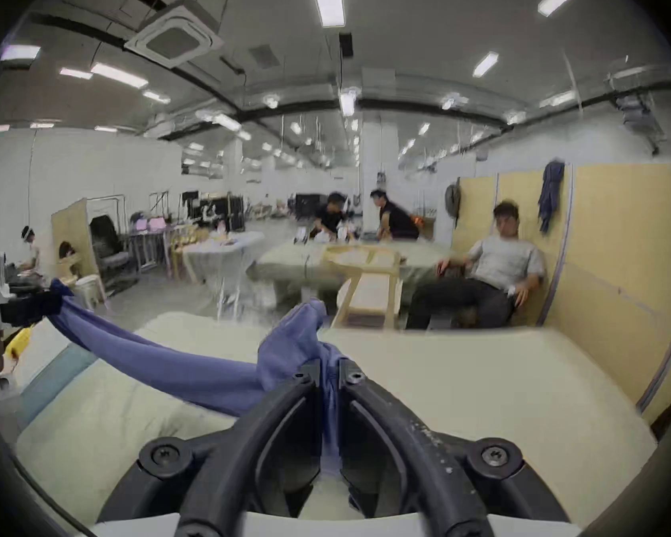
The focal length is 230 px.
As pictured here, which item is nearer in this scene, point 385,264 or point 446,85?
point 385,264

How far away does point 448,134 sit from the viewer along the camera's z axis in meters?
6.161

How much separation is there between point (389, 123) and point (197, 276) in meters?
6.043

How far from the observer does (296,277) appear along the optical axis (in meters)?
1.838

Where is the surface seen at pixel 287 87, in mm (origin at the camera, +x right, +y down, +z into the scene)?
(-1271, -4779, 4630)

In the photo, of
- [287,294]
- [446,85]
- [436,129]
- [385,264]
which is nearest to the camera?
[385,264]

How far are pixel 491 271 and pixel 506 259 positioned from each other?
15.1 cm

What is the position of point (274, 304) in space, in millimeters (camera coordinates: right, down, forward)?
(-587, 346, 2095)

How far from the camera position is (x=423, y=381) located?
59.3 cm

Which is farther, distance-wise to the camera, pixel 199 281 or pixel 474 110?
pixel 474 110

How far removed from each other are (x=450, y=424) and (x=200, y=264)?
12.360ft

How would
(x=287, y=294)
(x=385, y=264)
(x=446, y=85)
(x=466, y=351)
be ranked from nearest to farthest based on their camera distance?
(x=466, y=351) < (x=385, y=264) < (x=287, y=294) < (x=446, y=85)

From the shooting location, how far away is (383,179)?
5.848m

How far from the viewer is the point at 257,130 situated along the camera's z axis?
6.597 meters

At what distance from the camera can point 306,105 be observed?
16.095ft

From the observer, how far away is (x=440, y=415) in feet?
1.514

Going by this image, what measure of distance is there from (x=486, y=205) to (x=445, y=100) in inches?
197.21

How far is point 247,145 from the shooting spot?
682.6 centimetres

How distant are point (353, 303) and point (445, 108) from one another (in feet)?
20.686

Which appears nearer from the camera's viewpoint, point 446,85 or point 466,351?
point 466,351

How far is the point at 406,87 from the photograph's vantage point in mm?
4738

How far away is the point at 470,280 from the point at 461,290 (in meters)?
0.109

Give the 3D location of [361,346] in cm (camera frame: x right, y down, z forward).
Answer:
(9.3, 28.2, 78.3)
